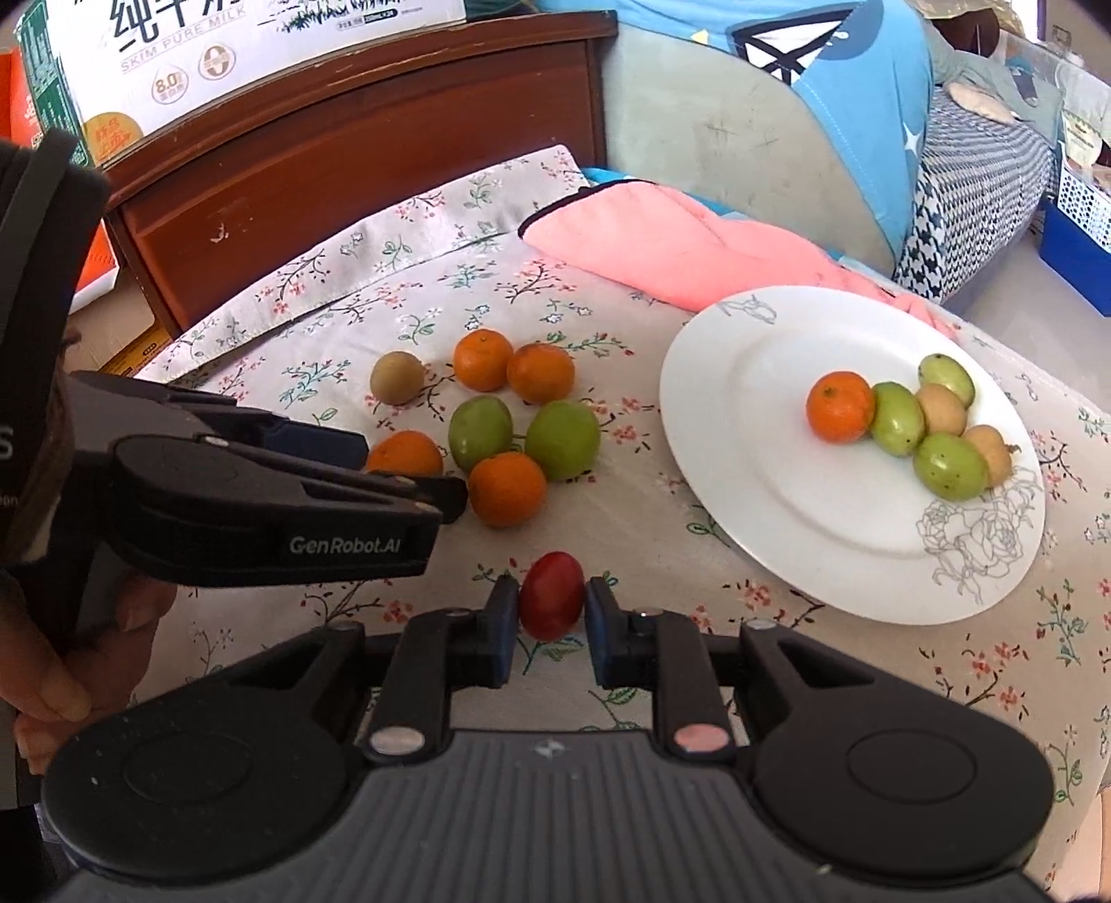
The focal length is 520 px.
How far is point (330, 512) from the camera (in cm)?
11.0
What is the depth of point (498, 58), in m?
0.342
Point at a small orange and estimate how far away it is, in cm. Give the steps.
Position in the image: (507, 487)
Edge pixels: (470, 503), (544, 477)
Span in the image = sqrt((544 - 470)**2 + (503 - 477)**2) = 78 px
Physical span ~ 3.0 cm
Depth = focal length * physical span / span in the image = 520 * 3.0 / 78 = 20.0 cm
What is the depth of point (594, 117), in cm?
44.6
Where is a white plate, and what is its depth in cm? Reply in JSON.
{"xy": [842, 522], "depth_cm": 18.2}
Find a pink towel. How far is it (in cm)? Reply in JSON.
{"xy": [646, 236], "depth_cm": 30.6}
